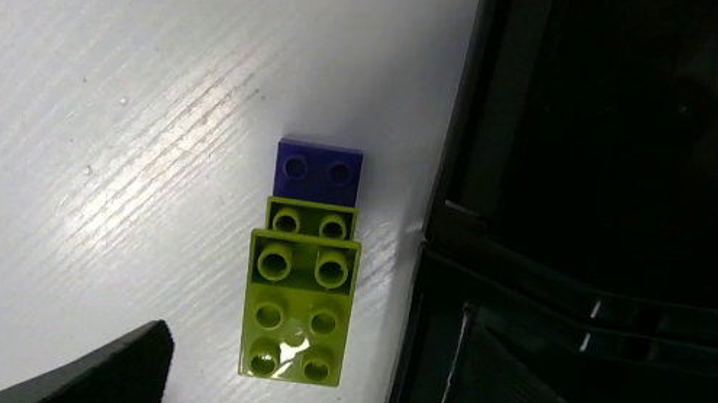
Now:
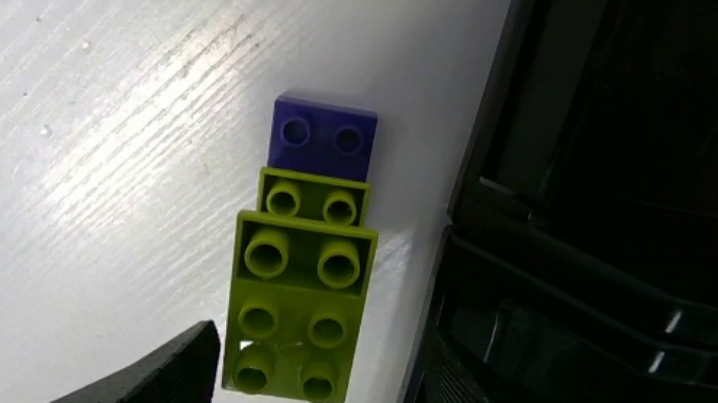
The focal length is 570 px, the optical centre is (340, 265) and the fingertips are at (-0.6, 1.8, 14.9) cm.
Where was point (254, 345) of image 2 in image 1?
[264, 337]
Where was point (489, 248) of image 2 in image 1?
[455, 258]
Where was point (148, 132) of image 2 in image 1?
[173, 170]
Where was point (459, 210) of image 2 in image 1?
[430, 229]
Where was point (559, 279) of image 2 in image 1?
[510, 280]
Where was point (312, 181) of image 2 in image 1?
[310, 207]
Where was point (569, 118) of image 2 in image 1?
[512, 152]
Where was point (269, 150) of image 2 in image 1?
[274, 182]
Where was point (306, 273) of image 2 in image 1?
[306, 277]
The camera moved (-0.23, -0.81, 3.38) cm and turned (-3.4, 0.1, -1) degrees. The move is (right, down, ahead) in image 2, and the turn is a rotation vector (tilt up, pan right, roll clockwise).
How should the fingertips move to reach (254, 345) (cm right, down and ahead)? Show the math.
In image 1: (264, 337)
Lens distortion: small
Corrected for the turn = (264, 337) rotated by (3.4, -0.1, 1) degrees = (262, 302)
Disparity in y = 302 - 345 = -43 px
Pixels from centre = 302 - 265 = 37 px
Depth = (focal length * move down - pixels from centre * move ahead) / disparity = (570 * (-0.81) - 37 * 3.38) / (-43) = (-461.7 - 125.06) / (-43) = -586.76 / (-43) = 13.6 cm
Right of the camera = (x - centre x) * depth / focal length = (254 - 340) * 13.6 / 570 = -2.1 cm
Down from the camera = (y - centre y) * depth / focal length = (345 - 265) * 13.6 / 570 = 1.9 cm
Offset = (right, down, depth) - fingertips = (-2.1, 1.9, 13.6) - (-0.6, 1.8, 14.9) = (-1.5, 0.1, -1.3) cm
Between the fingers? yes
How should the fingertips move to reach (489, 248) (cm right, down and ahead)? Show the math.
In image 1: (455, 258)
Lens distortion: small
Corrected for the turn = (455, 258) rotated by (3.4, -0.1, 1) degrees = (455, 226)
Disparity in x = 455 - 489 = -34 px
Pixels from centre = 455 - 340 = 115 px
Depth = (focal length * move right - pixels from centre * move ahead) / disparity = (570 * (-0.23) - 115 * 3.38) / (-34) = (-131.1 - 388.7) / (-34) = -519.8 / (-34) = 15.3 cm
Right of the camera = (x - centre x) * depth / focal length = (489 - 340) * 15.3 / 570 = 4.0 cm
Down from the camera = (y - centre y) * depth / focal length = (248 - 265) * 15.3 / 570 = -0.5 cm
Offset = (right, down, depth) - fingertips = (4.0, -0.5, 15.3) - (-0.6, 1.8, 14.9) = (4.6, -2.3, 0.4) cm
Between the fingers? no
